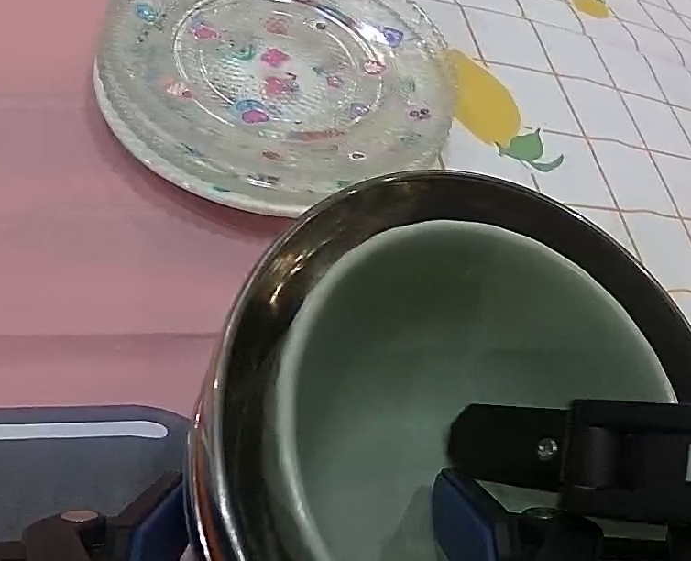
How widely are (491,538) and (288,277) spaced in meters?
0.059

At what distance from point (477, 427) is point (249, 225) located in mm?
137

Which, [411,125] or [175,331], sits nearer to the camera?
[175,331]

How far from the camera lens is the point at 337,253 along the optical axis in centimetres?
13.3

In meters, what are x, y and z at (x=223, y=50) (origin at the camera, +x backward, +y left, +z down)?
(-0.287, 0.053, -0.102)

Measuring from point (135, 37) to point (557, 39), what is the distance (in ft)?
0.879

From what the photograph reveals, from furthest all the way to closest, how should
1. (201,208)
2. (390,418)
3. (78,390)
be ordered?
(201,208) → (78,390) → (390,418)

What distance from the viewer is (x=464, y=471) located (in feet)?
0.472

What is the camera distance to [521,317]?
155 millimetres

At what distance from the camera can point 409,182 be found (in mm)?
145

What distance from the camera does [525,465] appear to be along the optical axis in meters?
0.133

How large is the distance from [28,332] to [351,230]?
12.4 cm

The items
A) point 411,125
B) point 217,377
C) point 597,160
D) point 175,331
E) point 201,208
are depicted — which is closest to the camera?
point 217,377

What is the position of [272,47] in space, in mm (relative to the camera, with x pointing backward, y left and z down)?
(-298, 32, -106)

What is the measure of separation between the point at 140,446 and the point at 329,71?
18.6 cm

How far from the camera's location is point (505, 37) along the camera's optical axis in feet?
1.262

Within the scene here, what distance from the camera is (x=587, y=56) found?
0.406 m

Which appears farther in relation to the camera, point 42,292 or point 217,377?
point 42,292

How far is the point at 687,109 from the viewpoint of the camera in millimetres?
424

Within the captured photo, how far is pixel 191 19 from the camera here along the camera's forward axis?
0.284 meters

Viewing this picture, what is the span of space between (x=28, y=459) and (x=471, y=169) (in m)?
0.225

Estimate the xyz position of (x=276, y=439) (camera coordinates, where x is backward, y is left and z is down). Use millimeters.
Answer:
(-107, 11, 25)
